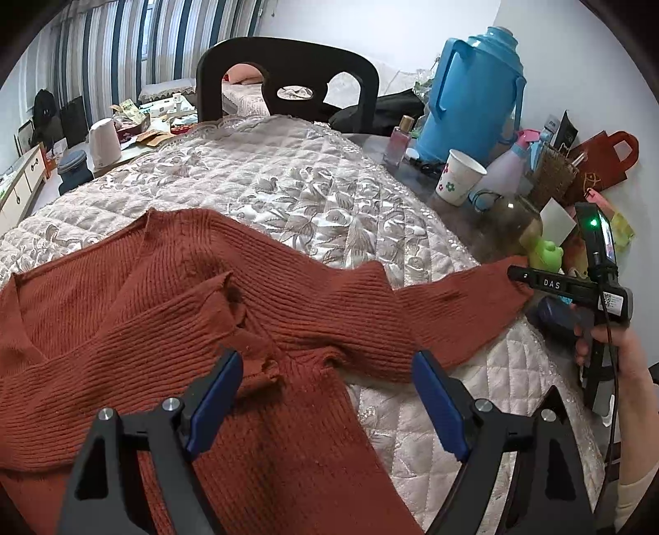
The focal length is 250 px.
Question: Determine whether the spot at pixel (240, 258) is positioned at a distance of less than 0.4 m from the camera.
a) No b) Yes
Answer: b

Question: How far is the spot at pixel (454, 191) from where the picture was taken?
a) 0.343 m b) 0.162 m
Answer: a

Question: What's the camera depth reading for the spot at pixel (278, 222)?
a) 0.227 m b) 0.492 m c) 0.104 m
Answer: a

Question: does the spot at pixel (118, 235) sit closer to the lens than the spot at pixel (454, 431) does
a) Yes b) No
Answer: b

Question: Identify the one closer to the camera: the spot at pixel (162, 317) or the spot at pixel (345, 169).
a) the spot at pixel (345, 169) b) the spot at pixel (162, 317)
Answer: b

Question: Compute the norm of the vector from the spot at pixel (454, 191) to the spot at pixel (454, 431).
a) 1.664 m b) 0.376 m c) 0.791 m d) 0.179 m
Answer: b

